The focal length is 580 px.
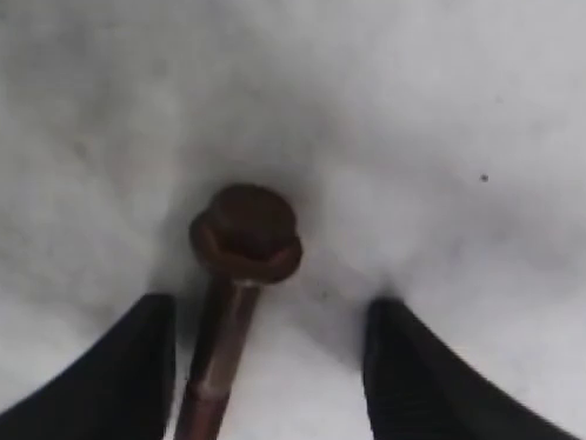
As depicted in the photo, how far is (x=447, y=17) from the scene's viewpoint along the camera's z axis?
0.099 metres

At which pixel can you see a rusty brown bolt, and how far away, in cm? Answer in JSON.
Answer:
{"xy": [233, 305], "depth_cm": 11.2}

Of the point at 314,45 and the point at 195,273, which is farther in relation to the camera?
the point at 195,273

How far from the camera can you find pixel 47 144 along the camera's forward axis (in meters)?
0.110

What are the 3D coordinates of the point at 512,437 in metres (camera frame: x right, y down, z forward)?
(0.026, 0.026, 0.074)

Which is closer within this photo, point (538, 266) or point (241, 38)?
point (241, 38)

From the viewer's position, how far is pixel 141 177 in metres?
0.113

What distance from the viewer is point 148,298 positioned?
0.373ft

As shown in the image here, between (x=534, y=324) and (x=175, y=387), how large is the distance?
3.18 inches

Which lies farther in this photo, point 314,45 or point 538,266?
point 538,266

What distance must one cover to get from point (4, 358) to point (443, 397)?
10.3 cm

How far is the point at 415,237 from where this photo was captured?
119 millimetres

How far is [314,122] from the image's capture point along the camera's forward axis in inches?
4.24

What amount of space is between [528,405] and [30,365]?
0.380 feet

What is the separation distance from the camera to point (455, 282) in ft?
0.407

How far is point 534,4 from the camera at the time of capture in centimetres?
9.8

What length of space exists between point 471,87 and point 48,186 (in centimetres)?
8.3

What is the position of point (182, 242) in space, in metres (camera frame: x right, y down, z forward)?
(-0.023, 0.005, 0.120)
